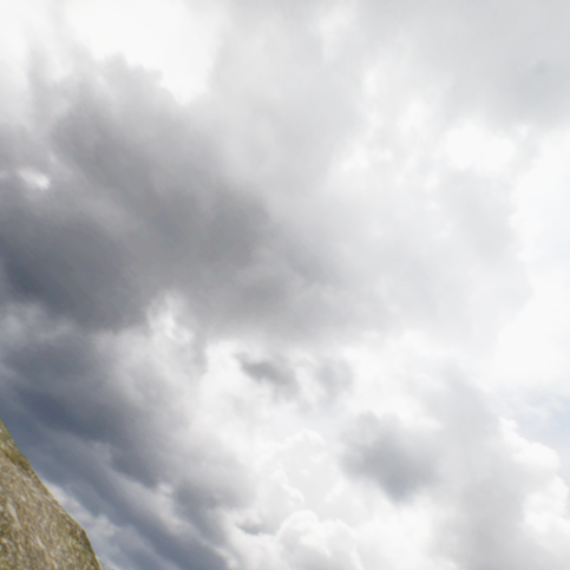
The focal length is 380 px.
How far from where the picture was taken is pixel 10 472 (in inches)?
1383

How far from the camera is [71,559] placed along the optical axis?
37.6m

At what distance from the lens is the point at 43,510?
38243 mm

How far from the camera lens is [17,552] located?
26.9 meters

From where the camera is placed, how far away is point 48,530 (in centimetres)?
3623

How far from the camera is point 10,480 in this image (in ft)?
111

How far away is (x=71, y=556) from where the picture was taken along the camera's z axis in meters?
38.2
